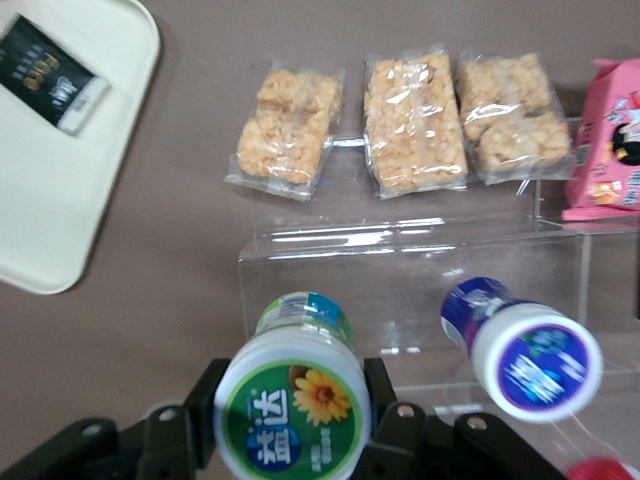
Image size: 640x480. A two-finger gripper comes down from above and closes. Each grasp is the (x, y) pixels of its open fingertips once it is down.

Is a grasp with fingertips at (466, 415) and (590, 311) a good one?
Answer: Yes

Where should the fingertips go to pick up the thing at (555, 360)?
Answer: [[465, 398], [560, 291]]

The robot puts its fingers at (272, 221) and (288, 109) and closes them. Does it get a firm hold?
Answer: No

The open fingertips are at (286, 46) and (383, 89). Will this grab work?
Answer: No

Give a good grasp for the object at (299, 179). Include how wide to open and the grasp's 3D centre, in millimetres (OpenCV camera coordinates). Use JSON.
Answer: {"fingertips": [[241, 107], [346, 143]], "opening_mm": 89, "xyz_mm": [-24, -92, 309]}

